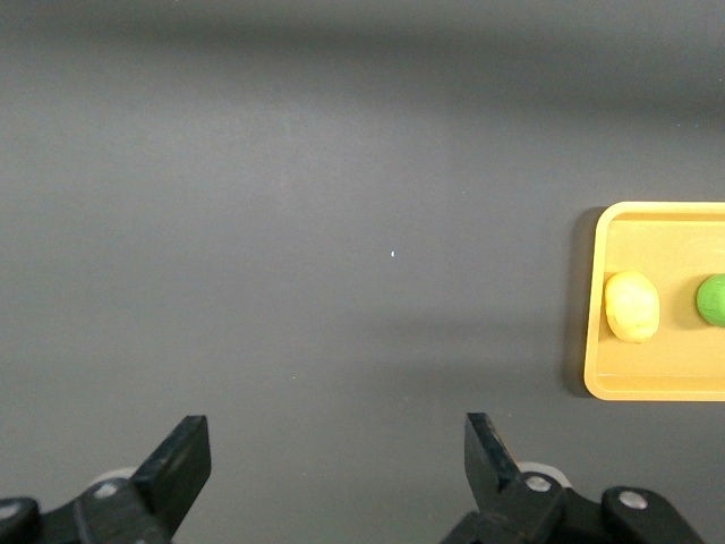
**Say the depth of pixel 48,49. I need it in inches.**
The camera is 21.7 in from pixel 48,49.

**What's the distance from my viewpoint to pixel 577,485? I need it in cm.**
About 63.7 cm from the camera.

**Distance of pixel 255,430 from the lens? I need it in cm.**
Its depth is about 62.7 cm.

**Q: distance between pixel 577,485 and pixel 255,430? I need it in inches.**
The distance is about 18.7 in.

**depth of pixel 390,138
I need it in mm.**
Pixel 390,138 sits about 566 mm away.

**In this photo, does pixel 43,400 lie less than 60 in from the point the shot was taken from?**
yes

